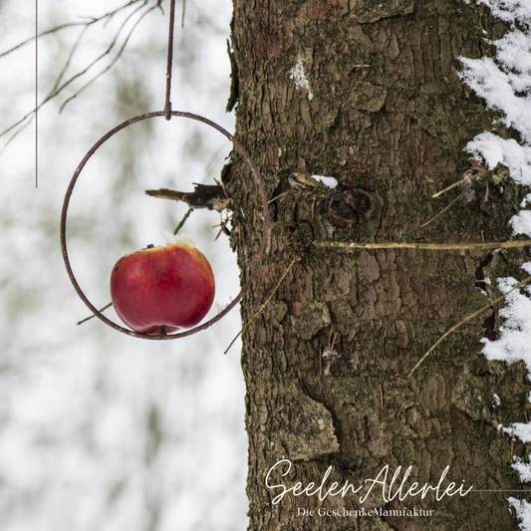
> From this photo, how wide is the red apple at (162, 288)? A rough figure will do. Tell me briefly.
0.08 m or so.
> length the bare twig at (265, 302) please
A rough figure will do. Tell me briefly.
Approximately 0.10 m.
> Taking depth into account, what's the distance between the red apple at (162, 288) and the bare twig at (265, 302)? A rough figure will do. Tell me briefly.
About 0.10 m, straight-line.
